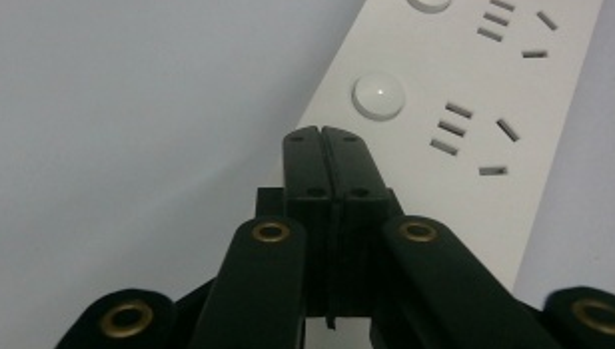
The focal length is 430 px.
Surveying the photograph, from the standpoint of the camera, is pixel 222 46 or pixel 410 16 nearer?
pixel 410 16

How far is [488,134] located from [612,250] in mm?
64

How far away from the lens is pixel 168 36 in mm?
166

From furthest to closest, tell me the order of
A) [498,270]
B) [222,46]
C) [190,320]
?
[222,46], [498,270], [190,320]

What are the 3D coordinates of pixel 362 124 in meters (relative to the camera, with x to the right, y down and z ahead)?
(0.015, -0.014, 0.124)

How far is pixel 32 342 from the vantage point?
0.408 feet

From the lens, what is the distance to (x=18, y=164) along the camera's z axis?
0.145 meters

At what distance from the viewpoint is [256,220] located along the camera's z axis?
3.01 inches

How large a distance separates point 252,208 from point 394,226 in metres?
0.075

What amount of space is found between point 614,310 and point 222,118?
125mm

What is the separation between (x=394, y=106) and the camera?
4.90 inches

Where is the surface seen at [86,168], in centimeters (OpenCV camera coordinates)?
(-7.6, -0.2, 14.5)

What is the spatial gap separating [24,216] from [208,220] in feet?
0.199

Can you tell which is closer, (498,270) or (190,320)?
(190,320)

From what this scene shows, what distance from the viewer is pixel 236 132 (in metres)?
0.153

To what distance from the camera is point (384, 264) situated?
0.239 ft

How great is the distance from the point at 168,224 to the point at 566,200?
13.4 cm

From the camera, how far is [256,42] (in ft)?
0.548

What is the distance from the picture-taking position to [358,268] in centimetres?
8.2

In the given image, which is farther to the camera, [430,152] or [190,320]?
[430,152]

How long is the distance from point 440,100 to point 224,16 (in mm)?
92

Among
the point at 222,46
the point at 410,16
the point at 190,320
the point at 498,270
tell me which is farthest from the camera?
the point at 222,46

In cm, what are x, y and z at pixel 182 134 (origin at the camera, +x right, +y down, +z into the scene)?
(-4.4, -1.4, 15.1)
